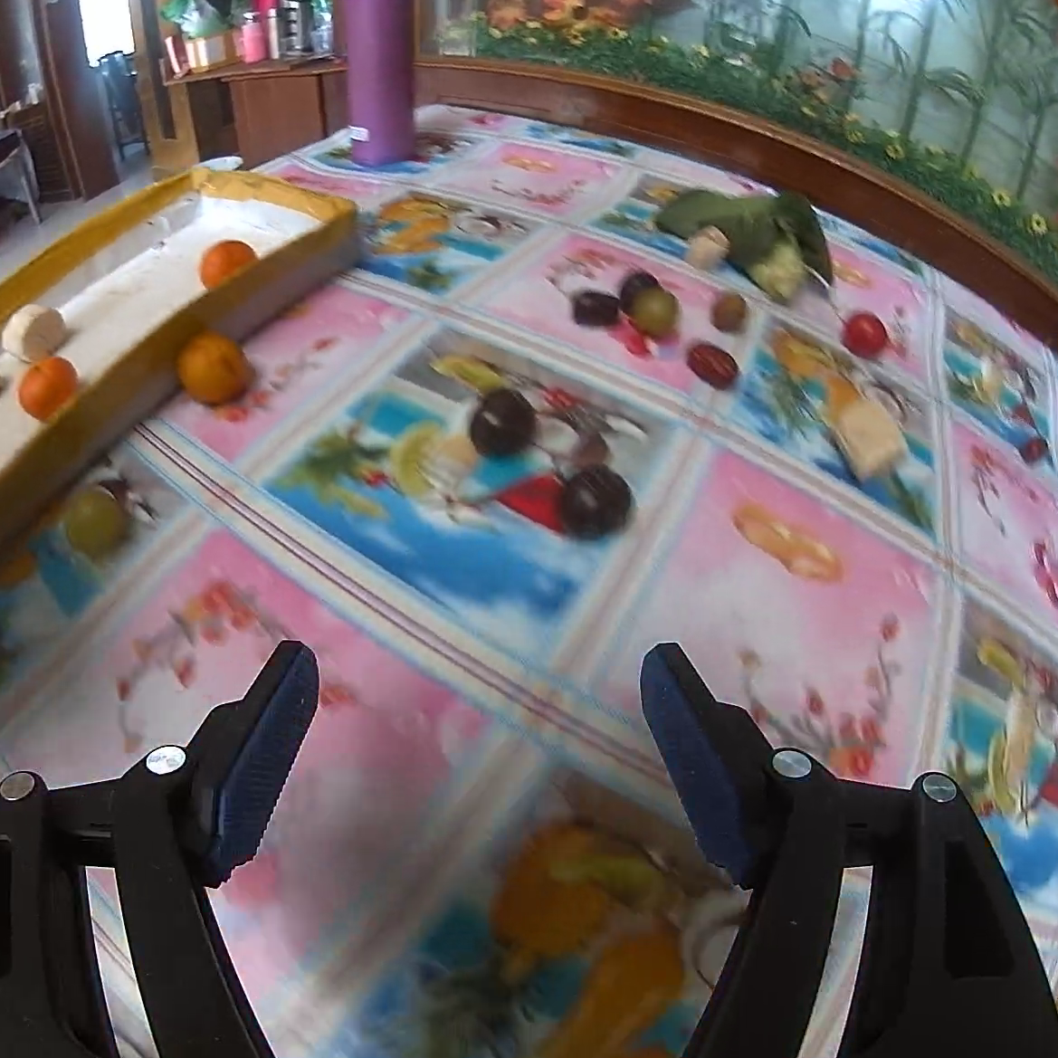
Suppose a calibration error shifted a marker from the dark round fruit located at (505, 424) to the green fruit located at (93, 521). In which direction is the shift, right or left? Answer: Left
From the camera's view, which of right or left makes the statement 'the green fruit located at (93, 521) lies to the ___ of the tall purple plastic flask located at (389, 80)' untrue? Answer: Right
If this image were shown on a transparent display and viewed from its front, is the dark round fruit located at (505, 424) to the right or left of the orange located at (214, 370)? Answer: Right
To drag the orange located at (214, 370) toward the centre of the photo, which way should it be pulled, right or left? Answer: Right
